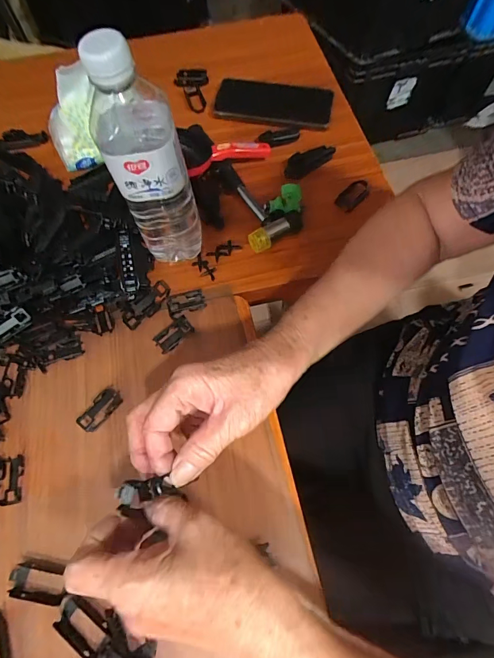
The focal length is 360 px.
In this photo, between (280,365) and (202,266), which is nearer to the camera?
(280,365)

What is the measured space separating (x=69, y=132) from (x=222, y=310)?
297mm

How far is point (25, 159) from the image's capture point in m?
0.47

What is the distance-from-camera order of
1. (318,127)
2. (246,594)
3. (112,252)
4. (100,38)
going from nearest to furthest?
(246,594)
(100,38)
(112,252)
(318,127)

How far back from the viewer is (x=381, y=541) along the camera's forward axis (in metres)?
0.38

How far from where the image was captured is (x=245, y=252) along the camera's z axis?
1.385ft

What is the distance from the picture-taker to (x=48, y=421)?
347 millimetres

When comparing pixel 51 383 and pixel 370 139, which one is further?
pixel 370 139

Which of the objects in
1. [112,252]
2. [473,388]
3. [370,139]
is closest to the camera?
[473,388]

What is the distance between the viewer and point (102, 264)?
1.312 feet

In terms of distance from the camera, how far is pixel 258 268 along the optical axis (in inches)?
16.32

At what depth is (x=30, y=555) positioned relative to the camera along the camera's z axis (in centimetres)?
30.3

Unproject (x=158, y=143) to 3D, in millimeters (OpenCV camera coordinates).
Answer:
(-81, -171, 335)

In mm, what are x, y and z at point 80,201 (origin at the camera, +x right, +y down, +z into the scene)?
(-204, -157, 445)

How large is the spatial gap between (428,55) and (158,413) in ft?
4.72

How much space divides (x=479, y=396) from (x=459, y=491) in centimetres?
8.4

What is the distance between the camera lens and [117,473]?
32.3 centimetres

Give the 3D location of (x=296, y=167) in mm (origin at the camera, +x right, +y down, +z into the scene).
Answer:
(63, -205, 462)

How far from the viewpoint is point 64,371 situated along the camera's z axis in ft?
1.19

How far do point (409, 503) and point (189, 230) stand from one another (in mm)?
353

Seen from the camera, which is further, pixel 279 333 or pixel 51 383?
pixel 51 383

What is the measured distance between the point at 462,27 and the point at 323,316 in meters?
1.43

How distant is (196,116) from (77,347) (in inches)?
14.16
